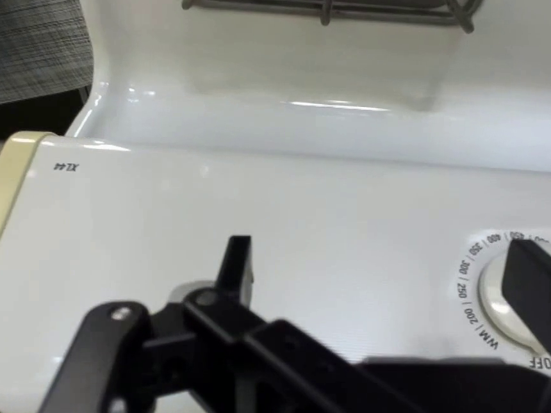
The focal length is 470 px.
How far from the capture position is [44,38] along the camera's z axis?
58.0 centimetres

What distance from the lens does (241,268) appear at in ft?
0.438

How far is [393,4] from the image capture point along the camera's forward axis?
358mm

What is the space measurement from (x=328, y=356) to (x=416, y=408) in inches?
0.78

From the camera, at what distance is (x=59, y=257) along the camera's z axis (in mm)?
250

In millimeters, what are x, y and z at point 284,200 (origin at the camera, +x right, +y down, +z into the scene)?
(5, -4, 268)

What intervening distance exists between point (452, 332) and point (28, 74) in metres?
0.607

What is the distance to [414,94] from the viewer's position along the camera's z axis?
405 millimetres

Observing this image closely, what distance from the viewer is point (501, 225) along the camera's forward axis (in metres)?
0.259

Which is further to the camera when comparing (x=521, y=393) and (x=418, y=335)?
(x=418, y=335)

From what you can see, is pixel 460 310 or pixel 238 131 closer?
pixel 460 310

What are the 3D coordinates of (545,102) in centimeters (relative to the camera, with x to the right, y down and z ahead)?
(23.3, -9.0, 39.8)

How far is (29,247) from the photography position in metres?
0.252

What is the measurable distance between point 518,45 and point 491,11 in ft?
0.127

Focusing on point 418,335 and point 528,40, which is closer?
point 418,335

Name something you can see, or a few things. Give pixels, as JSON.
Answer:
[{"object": "knob", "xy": [496, 303]}]

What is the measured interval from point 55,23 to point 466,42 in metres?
0.465

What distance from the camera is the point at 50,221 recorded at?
26.0cm
